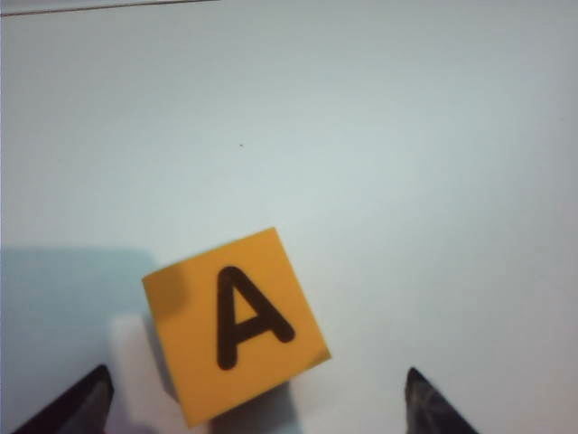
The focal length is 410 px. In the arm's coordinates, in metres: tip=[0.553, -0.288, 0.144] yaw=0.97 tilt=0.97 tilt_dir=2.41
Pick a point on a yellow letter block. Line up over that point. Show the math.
Yellow letter block: at (236, 325)
Where the gripper would land: (244, 391)
Error right in the picture ≈ -0.004 m
Error up in the picture ≈ 0.019 m
Picture right, in the arm's axes = (cos(yaw), sin(yaw)) = (cos(0.97), sin(0.97)) = (0.565, 0.825)
Picture up, in the arm's axes = (-sin(yaw), cos(yaw)) = (-0.825, 0.565)
Move = error right × picture right + error up × picture up = -0.004 × (0.565, 0.825) + 0.019 × (-0.825, 0.565) = (-0.018, 0.007) m
Goal = tip + move = (0.553, -0.288) + (-0.018, 0.007) = (0.535, -0.281) m
Length of the move = √((-0.018)² + 0.007²) = 0.019 m
Lined up to begin with (within 0.02 m)? 0.019 < 0.02, so yes
